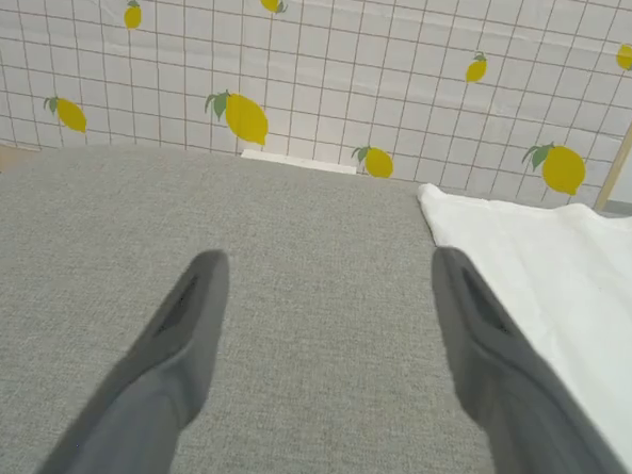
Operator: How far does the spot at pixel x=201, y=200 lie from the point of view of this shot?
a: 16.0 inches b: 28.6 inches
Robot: a: 16.0 inches
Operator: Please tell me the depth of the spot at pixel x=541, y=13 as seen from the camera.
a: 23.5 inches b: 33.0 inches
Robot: b: 33.0 inches
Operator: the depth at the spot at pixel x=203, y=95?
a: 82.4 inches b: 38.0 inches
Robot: b: 38.0 inches
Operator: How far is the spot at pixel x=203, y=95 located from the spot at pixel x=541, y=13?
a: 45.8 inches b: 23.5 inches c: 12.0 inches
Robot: b: 23.5 inches
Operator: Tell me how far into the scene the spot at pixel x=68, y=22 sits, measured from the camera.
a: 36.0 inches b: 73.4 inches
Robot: a: 36.0 inches
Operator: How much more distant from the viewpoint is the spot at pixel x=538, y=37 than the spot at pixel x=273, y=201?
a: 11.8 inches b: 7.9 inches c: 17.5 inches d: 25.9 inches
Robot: c: 17.5 inches
